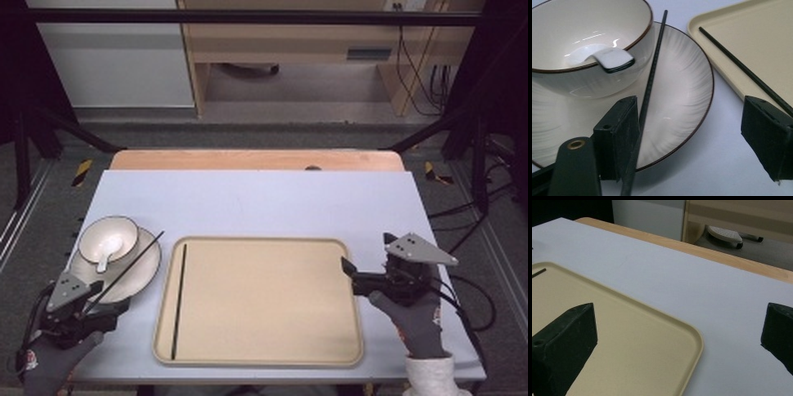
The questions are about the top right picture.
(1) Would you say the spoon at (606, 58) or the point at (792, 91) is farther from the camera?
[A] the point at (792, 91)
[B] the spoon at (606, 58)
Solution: A
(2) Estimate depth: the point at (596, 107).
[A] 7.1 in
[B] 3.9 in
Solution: A
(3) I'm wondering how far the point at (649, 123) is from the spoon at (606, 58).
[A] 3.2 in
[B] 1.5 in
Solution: A
